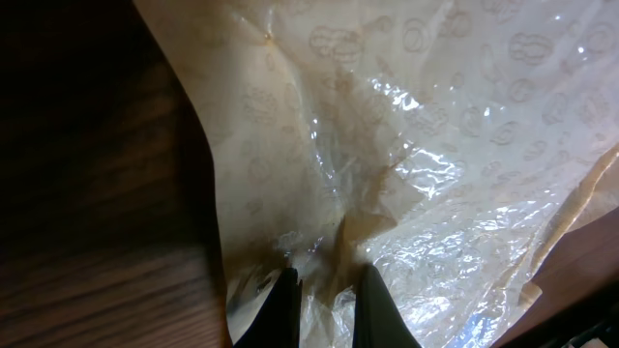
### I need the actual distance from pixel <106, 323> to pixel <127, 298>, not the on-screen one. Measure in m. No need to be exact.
0.01

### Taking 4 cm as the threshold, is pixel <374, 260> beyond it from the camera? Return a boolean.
True

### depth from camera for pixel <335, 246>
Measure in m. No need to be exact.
0.09

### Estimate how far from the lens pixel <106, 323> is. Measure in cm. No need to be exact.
9

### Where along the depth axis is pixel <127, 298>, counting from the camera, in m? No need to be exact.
0.09

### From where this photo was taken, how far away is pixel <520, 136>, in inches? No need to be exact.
3

